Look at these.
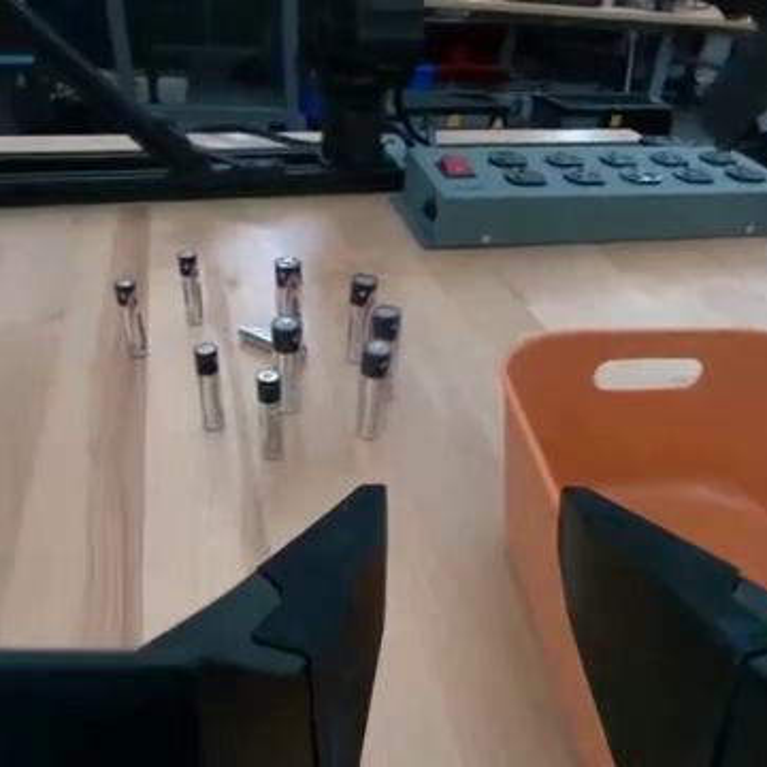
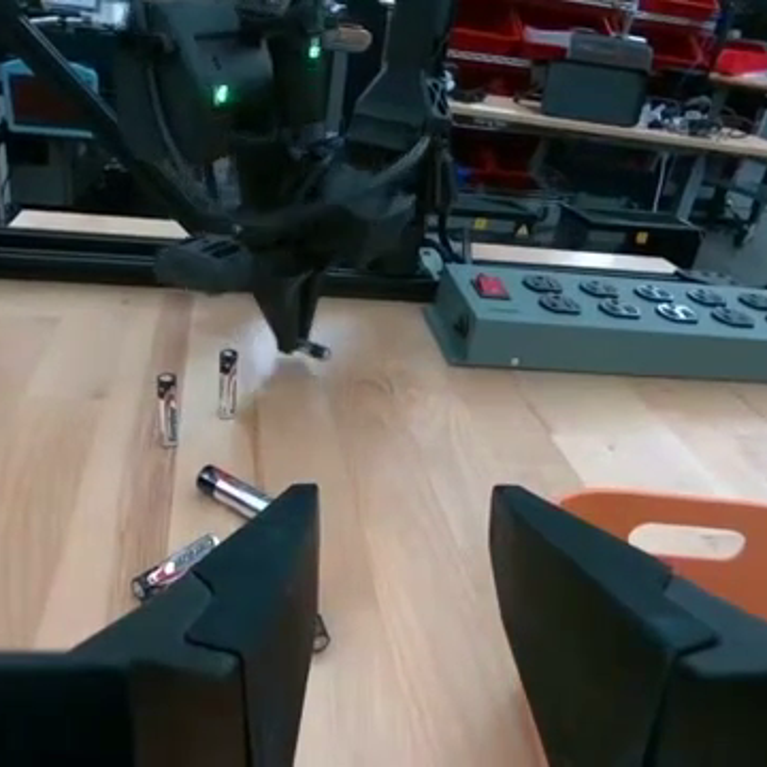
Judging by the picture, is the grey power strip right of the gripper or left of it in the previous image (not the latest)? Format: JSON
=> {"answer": "right"}
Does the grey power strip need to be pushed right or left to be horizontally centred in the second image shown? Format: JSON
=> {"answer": "left"}
